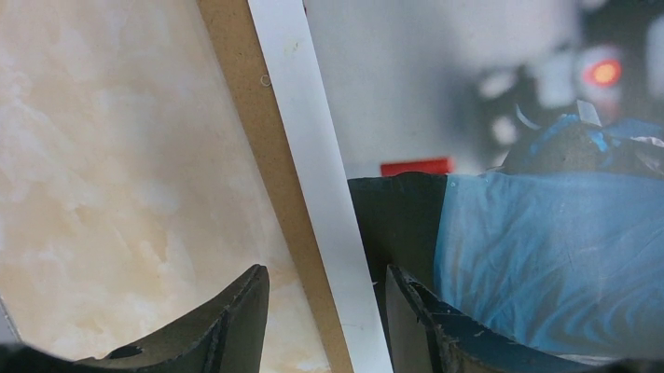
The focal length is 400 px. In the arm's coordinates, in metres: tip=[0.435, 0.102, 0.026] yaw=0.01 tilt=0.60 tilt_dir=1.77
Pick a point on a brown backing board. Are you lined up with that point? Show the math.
Brown backing board: at (288, 207)
Spot straight below the gripper: (328, 272)
Error right in the image ≈ -0.015 m
Error up in the image ≈ 0.025 m
Image right, in the arm's axes = (cos(yaw), sin(yaw)) = (cos(0.01), sin(0.01)) = (1.000, 0.010)
Image up, in the arm's axes = (-sin(yaw), cos(yaw)) = (-0.010, 1.000)
Move = error right × image right + error up × image up = -0.015 × (1.000, 0.010) + 0.025 × (-0.010, 1.000) = (-0.015, 0.025) m
Target = tip + move = (0.435, 0.102) + (-0.015, 0.025) = (0.420, 0.127) m
Distance to move = √((-0.015)² + 0.025²) = 0.029 m
Lined up (within 0.02 m)? 0.029 ≥ 0.02, so no
